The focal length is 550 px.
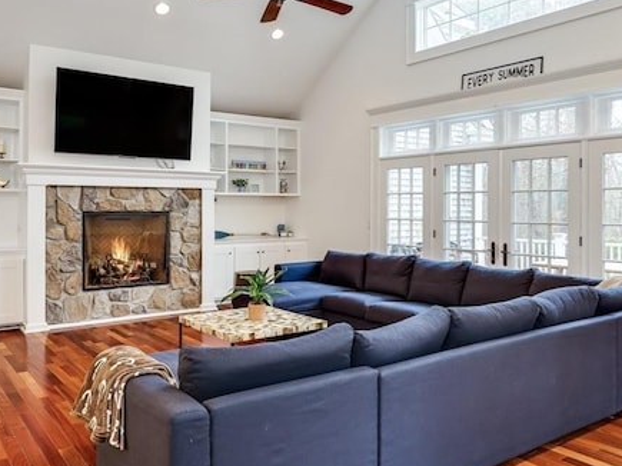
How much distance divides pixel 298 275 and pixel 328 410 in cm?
427

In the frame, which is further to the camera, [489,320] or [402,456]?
[489,320]

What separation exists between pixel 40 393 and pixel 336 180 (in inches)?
198

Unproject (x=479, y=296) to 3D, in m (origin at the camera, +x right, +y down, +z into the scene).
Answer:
(1.51, 0.57, 5.00)

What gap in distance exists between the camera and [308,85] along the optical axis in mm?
8265

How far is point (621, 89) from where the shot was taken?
4953 mm

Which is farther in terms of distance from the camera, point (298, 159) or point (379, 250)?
point (298, 159)

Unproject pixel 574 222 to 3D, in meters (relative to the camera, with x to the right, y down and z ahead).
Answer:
(2.52, -0.11, 5.36)

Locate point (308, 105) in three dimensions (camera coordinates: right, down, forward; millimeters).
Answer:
(-49, -2004, 8495)

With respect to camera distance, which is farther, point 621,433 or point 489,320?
point 621,433

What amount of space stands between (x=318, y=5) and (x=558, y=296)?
281 centimetres

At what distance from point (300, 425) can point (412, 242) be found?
16.5 feet

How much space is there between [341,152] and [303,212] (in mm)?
1222

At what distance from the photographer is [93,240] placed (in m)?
6.33

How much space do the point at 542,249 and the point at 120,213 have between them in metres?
4.70

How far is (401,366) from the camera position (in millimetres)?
2517

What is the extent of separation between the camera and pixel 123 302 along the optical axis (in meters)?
6.54

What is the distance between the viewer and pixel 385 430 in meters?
2.44

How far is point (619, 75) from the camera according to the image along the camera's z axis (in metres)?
4.89

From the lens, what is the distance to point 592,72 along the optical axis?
506 cm

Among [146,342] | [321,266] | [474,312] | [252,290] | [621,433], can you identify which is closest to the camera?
[474,312]

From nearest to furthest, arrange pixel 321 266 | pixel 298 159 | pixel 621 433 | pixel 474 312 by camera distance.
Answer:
1. pixel 474 312
2. pixel 621 433
3. pixel 321 266
4. pixel 298 159

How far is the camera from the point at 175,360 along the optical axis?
133 inches
